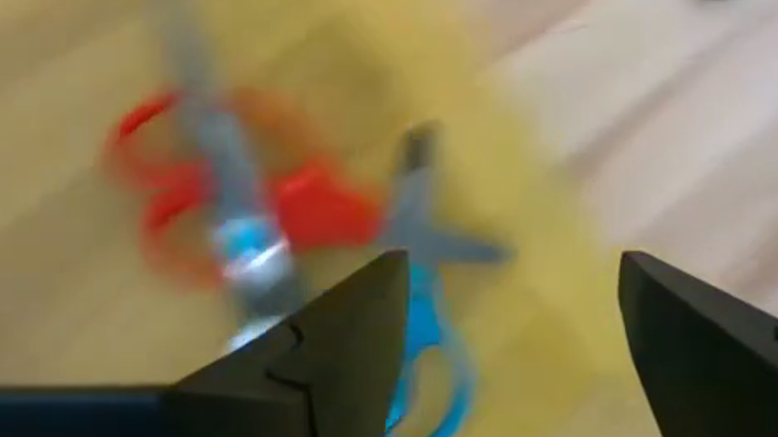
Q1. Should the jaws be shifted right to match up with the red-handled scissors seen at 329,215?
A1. no

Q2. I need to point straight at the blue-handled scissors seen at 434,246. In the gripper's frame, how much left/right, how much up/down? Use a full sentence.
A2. The alignment correction needed for the blue-handled scissors seen at 434,246 in the gripper's frame is 23 mm to the left and 31 mm down.

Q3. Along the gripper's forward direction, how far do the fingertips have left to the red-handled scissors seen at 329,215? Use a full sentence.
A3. The gripper's remaining advance to be level with the red-handled scissors seen at 329,215 is 58 mm.

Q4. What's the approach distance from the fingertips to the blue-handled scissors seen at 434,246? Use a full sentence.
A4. The axial distance from the jaws to the blue-handled scissors seen at 434,246 is 72 mm.

